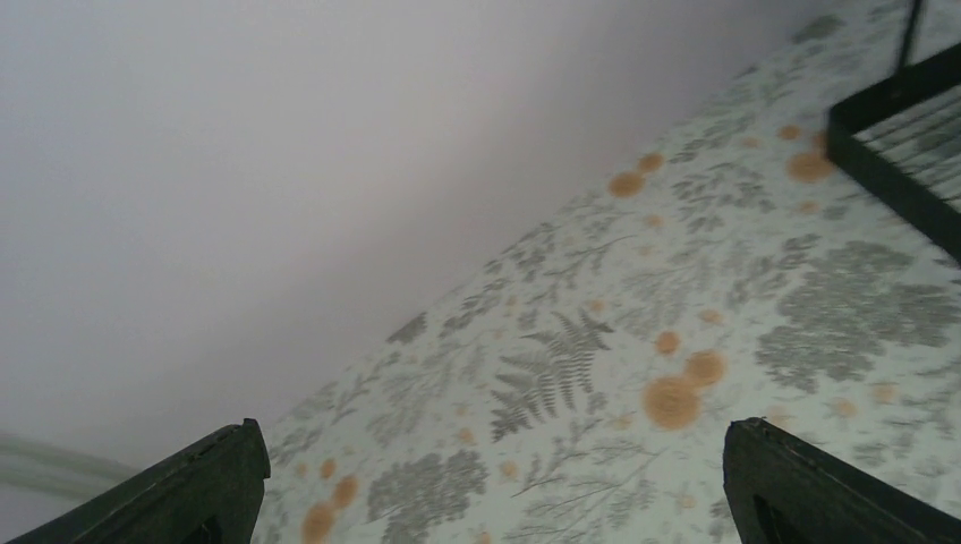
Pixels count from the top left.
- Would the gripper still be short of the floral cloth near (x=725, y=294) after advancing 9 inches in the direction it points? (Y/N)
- Y
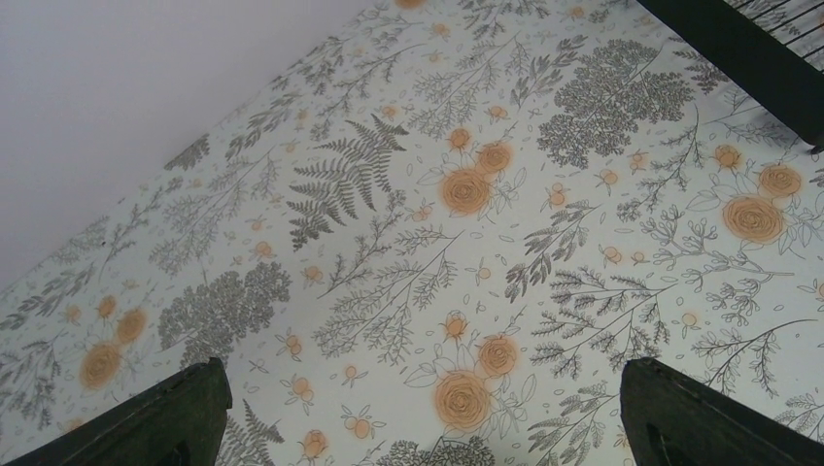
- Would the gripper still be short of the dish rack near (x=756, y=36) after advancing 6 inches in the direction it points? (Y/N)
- Y
